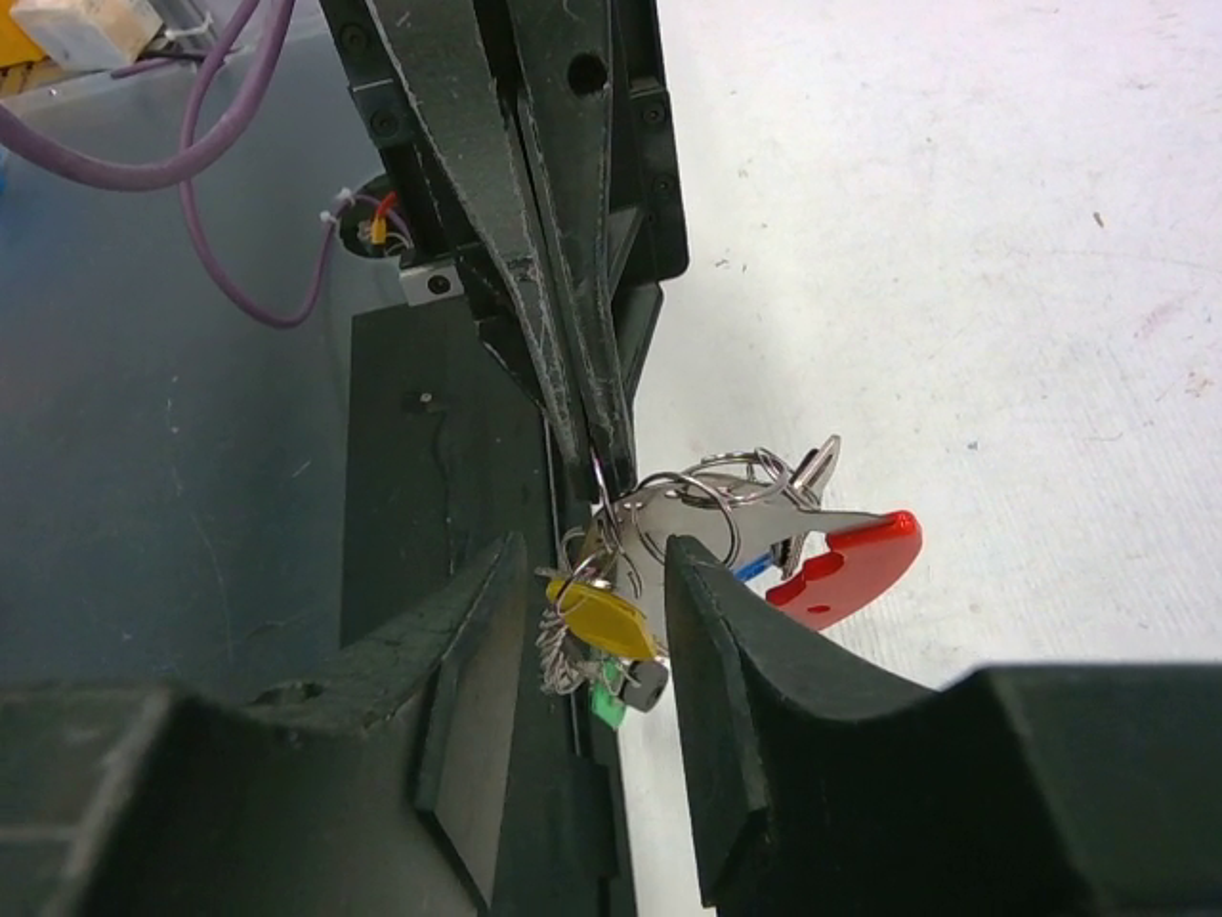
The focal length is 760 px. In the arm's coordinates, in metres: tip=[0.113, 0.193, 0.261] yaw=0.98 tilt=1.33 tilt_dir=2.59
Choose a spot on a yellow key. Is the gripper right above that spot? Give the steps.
Yellow key: at (600, 619)
Where the gripper would land: (611, 584)
Error right in the image ≈ -0.004 m
Error up in the image ≈ -0.005 m
Image right, in the arm's axes = (cos(yaw), sin(yaw)) = (cos(0.98), sin(0.98)) = (0.557, 0.830)
Image up, in the arm's axes = (-sin(yaw), cos(yaw)) = (-0.830, 0.557)
Move = error right * image right + error up * image up = -0.004 * (0.557, 0.830) + (-0.005) * (-0.830, 0.557) = (0.002, -0.006) m
New position = tip + move = (0.113, 0.193) + (0.002, -0.006) = (0.115, 0.187) m
Distance to move = sqrt(0.002^2 + (-0.006)^2) = 0.006 m
Lined up (within 0.02 m)? 0.006 < 0.02, so yes
